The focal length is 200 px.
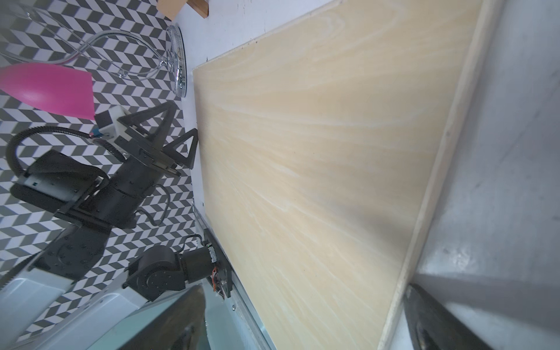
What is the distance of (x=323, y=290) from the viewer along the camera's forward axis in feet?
0.47

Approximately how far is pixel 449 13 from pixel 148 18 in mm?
719

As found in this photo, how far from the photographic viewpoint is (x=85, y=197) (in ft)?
0.93

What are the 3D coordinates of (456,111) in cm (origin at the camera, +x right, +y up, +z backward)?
(6.1, 2.3, -7.1)

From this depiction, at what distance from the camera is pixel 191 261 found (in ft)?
1.30

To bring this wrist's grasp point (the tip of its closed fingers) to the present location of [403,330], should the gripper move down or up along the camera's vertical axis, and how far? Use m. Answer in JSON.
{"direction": "down", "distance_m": 0.022}

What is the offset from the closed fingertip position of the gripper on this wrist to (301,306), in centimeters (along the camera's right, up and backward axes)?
(1.1, -5.3, -7.7)

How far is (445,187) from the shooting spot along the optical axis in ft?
0.25

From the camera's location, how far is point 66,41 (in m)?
0.46

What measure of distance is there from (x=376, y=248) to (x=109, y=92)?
0.72 metres

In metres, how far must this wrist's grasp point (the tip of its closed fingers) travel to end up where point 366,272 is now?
0.05

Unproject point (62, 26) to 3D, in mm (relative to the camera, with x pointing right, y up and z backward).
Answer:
(-519, 329, -450)

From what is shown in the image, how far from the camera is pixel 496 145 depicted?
0.213 feet

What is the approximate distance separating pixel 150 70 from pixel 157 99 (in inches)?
2.87

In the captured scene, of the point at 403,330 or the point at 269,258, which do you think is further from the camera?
the point at 269,258

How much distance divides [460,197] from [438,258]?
2.6cm

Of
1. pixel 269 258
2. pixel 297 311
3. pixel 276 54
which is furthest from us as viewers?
pixel 269 258

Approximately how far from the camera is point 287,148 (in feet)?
0.51

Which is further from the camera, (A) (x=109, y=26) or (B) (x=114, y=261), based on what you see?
(B) (x=114, y=261)

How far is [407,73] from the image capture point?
8.1 centimetres

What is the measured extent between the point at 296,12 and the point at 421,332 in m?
0.17

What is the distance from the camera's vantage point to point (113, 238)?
583 mm

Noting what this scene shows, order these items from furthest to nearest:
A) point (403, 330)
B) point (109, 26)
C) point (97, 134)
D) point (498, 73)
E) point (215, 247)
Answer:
point (109, 26), point (215, 247), point (97, 134), point (403, 330), point (498, 73)

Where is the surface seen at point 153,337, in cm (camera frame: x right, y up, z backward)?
(-4.9, -5.3, -7.1)

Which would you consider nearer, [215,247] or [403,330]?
[403,330]

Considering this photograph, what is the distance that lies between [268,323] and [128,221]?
278 millimetres

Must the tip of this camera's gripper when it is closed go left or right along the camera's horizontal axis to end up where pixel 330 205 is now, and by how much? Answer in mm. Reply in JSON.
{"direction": "right", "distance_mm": 27}
